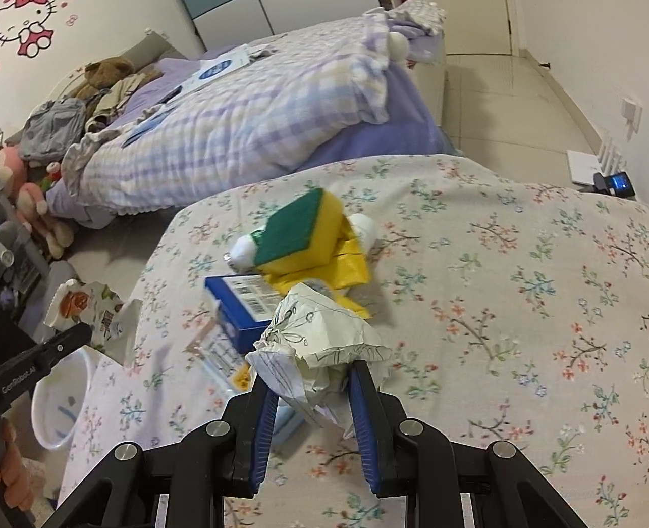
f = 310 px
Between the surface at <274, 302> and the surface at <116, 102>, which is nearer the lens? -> the surface at <274, 302>
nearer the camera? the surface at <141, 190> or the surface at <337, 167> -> the surface at <337, 167>
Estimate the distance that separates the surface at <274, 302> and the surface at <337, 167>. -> 205 millimeters
